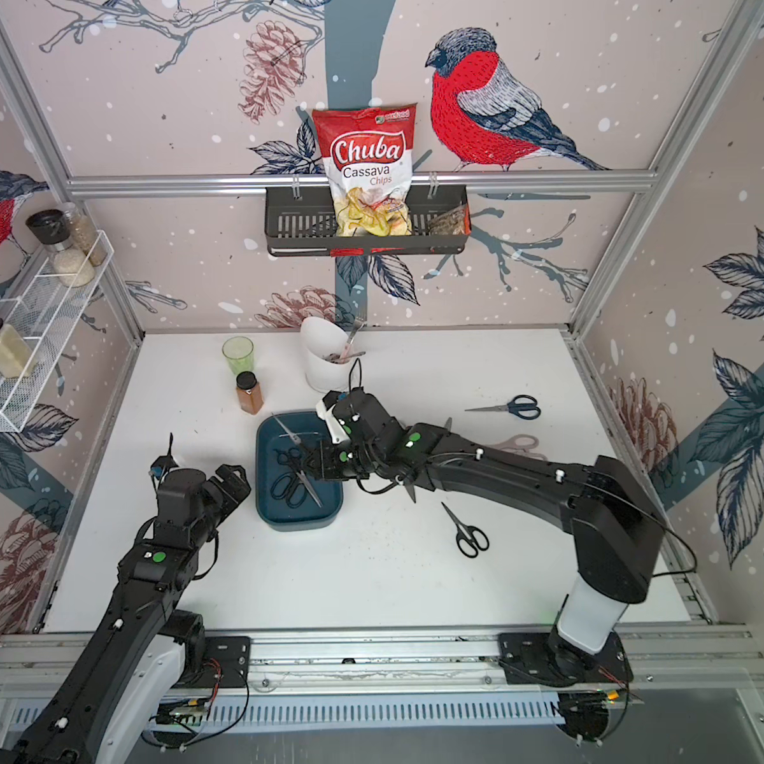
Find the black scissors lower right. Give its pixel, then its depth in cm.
(470, 539), 87.0 cm
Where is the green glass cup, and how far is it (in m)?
(240, 352), 1.107 m
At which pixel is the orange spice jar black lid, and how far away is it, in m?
(251, 398), 1.028 m
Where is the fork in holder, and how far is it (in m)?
(346, 356), 1.056 m
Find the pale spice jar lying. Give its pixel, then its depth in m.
(6, 348), 0.676 m
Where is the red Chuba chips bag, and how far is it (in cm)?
(370, 175), 83.9 cm
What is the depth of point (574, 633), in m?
0.622
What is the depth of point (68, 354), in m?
0.994
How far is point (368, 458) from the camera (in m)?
0.681
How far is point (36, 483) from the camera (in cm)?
87.7
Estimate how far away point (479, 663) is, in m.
0.761
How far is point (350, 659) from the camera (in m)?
0.762
